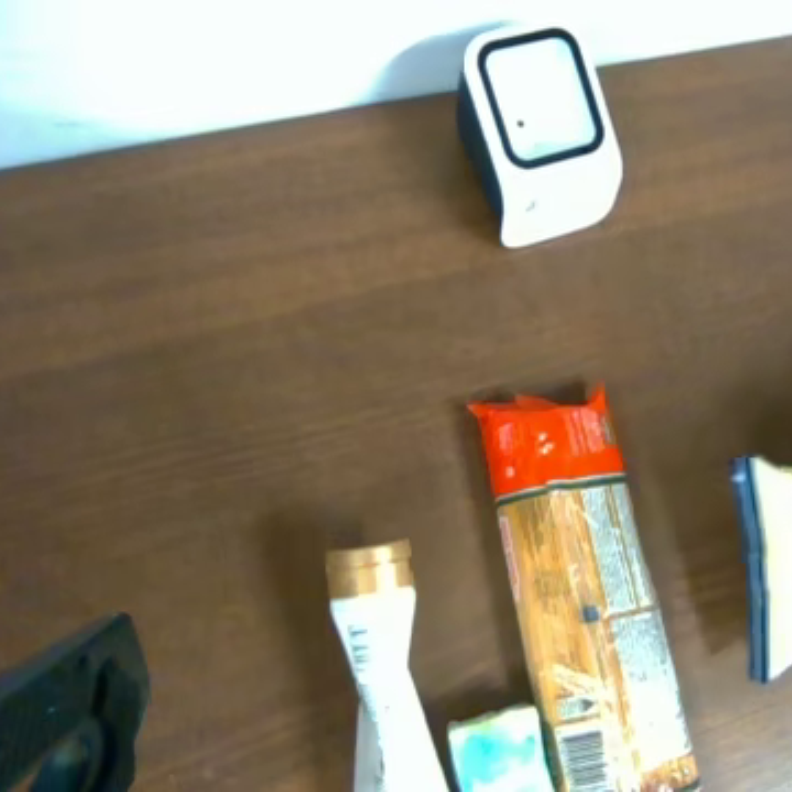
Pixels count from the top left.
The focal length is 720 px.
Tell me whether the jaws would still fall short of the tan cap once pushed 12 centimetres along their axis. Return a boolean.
true

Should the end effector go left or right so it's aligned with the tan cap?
That's left.

